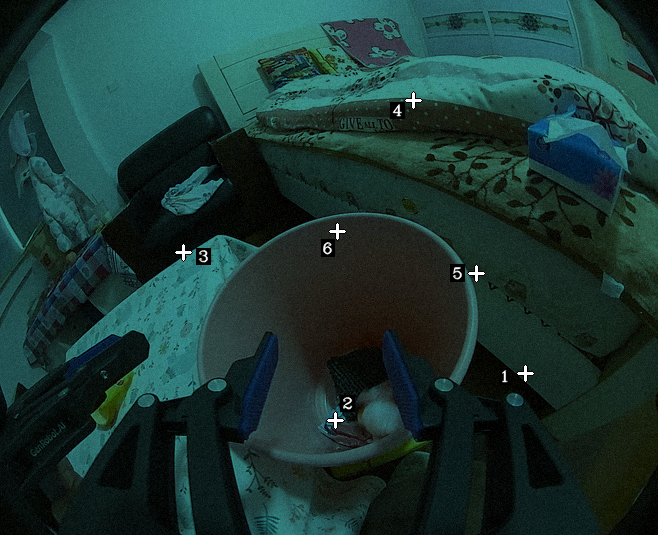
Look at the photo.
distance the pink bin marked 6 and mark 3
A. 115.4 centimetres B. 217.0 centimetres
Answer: A.
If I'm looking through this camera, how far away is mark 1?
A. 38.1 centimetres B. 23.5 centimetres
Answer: A.
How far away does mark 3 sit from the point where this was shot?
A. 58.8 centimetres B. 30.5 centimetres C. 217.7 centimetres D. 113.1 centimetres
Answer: D.
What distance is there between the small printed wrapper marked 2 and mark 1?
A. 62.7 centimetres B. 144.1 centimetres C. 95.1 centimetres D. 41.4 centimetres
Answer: D.
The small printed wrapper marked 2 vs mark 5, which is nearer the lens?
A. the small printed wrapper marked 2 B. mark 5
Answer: A.
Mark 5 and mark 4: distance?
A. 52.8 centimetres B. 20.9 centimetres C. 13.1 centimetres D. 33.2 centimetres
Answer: D.
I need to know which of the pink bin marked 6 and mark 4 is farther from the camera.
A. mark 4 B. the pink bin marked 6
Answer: A.
